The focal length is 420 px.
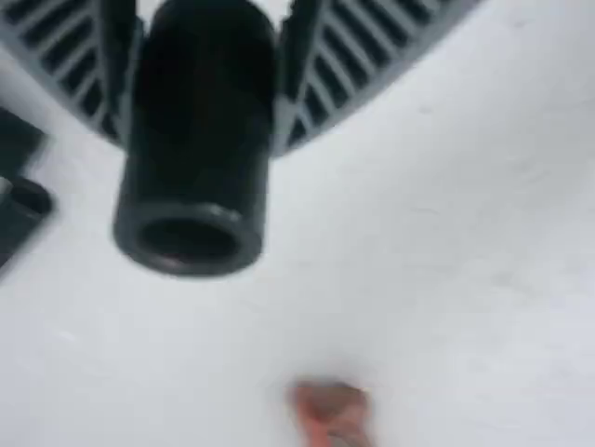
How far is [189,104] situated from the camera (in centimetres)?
10.3

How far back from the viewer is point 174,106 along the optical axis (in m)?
0.103

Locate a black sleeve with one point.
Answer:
(194, 141)

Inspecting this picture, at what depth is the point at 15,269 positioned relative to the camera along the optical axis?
1.046 feet

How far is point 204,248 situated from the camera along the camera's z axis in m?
0.113

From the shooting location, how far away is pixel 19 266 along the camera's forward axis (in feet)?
1.049

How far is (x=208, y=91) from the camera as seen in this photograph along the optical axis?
0.105 metres

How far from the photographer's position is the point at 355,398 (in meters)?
0.228
